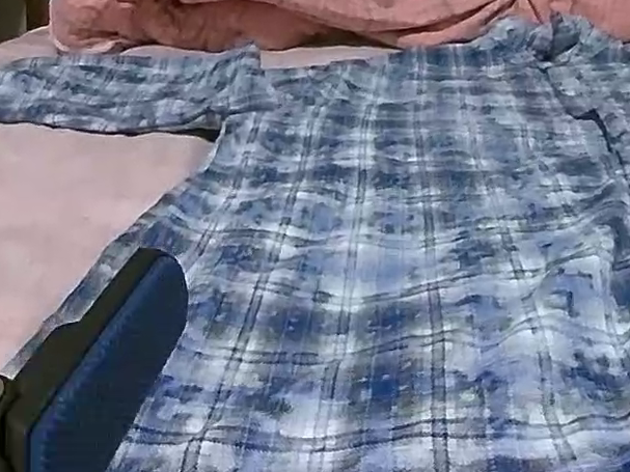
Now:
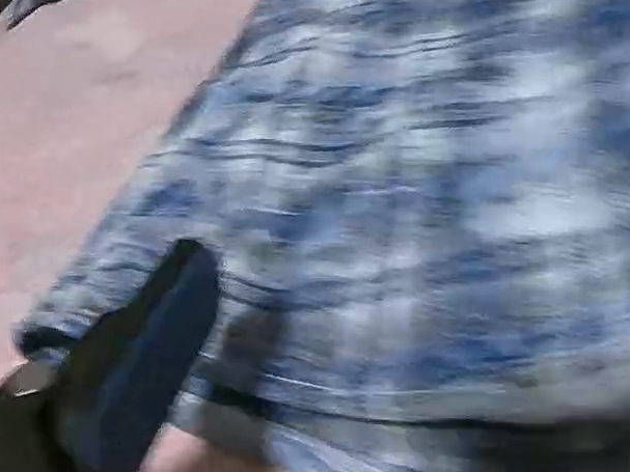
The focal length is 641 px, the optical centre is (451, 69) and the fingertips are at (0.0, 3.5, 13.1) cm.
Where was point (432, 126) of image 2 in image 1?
[222, 440]
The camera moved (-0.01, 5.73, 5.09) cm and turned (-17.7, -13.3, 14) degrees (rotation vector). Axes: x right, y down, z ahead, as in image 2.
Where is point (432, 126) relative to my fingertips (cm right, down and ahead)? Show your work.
Same point in image 1: (222, 440)
Lens distortion: too large to triangulate
Estimated depth ~ 16.7 cm
Right of the camera = (x - centre x) * depth / focal length = (432 - 451) * 16.7 / 641 = -0.5 cm
Down from the camera = (y - centre y) * depth / focal length = (126 - 69) * 16.7 / 641 = 1.5 cm
Offset = (right, down, depth) - fingertips = (-0.5, 1.5, 16.7) - (0.0, 3.5, 13.1) = (-0.5, -2.0, 3.6) cm
Between the fingers? no
